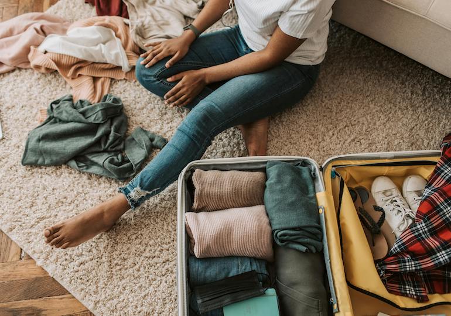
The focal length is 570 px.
**Find the distance between the white sneaker @ <392, 204> and the camera.**
5.8 feet

**Give me the range from the camera to pixel <378, 269>.**
5.4 feet

**How far does pixel <64, 261> lie from the point of view of this shot?**
5.9 feet

**Estimate the distance from the camera to pixel <193, 148>.**
5.8 feet

**From the viewpoint of this shot, is pixel <136, 127> under 10 feet away?**
yes

**If you measured straight from the white sneaker @ <392, 204> to pixel <378, 269> with a ruler, what would you get?**
0.7 feet

**what's the real distance pixel <64, 261> to pixel <136, 127>**
1.8 feet

